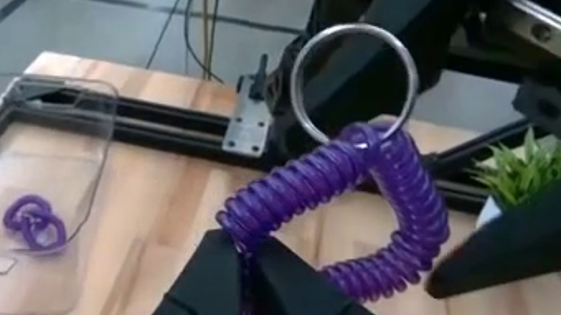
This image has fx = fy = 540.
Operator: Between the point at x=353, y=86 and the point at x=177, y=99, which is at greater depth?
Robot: The point at x=177, y=99 is farther.
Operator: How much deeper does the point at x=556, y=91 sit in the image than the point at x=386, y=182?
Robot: By about 7.1 centimeters.
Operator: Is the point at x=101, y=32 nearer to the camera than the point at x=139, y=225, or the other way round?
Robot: The point at x=139, y=225, I think.
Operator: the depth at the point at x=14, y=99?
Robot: 66.8 centimeters or so.
